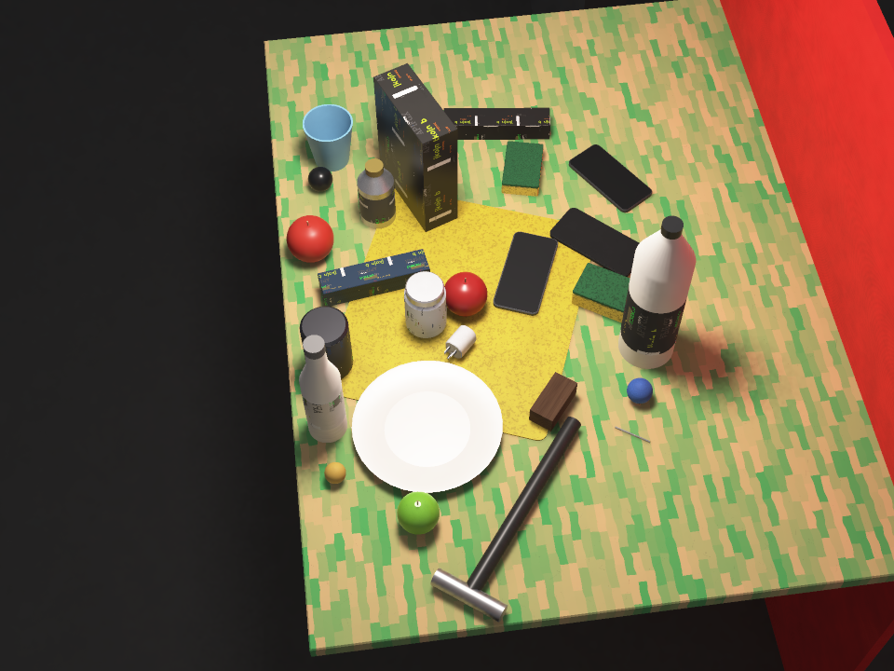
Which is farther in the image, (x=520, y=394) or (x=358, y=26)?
(x=358, y=26)

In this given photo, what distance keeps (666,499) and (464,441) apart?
0.313m

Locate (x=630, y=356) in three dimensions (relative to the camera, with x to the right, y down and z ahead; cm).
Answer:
(28.8, 3.3, 200.9)

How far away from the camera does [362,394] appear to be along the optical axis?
1.977m

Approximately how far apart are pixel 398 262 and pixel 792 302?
2.113 feet

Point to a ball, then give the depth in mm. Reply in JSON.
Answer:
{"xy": [334, 472], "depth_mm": 1890}

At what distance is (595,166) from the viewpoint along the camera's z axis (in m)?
2.239

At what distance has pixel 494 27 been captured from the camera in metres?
2.441

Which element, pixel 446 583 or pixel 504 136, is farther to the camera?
pixel 504 136

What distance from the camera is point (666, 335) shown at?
6.380 ft

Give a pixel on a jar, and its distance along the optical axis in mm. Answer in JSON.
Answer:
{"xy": [425, 305], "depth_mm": 1972}

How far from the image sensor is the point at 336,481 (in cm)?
189.5

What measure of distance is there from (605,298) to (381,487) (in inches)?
18.62

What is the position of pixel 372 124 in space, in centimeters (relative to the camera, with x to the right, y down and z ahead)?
(-13.5, -37.9, 230.8)

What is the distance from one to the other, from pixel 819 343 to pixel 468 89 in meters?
0.784

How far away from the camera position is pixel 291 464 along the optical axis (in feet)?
9.234

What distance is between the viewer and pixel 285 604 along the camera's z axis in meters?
2.638

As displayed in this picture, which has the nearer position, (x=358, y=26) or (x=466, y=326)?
(x=466, y=326)

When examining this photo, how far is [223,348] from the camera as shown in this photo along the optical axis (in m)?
2.983
